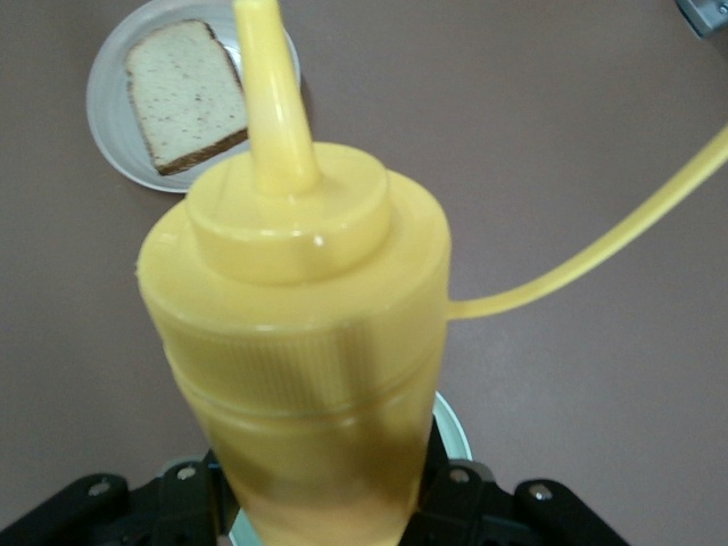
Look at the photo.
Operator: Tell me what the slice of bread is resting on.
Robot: The slice of bread is on a white plate.
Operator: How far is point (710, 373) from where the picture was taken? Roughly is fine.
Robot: 35 centimetres
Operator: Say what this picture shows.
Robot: A yellow squeeze bottle is held between black gripper fingers above a grey-brown surface, with a slice of bread on a plate behind it.
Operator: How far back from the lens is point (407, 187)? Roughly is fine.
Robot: 9 centimetres
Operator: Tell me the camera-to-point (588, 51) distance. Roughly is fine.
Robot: 40 centimetres
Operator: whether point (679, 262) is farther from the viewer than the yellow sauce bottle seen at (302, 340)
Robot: yep
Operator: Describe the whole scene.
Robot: A large yellow squeeze bottle with a pointed nozzle and a yellow strap fills the middle of the view, between two black gripper fingers. Behind it, a slice of bread sits on a white plate on a plain grey-brown surface. Part of a pale green rounded object shows behind the bottle near the bottom, and a bit of a metallic object is visible in the top right corner.
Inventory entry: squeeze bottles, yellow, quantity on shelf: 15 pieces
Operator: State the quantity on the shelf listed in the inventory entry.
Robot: The entry lists 15 pieces on the shelf.
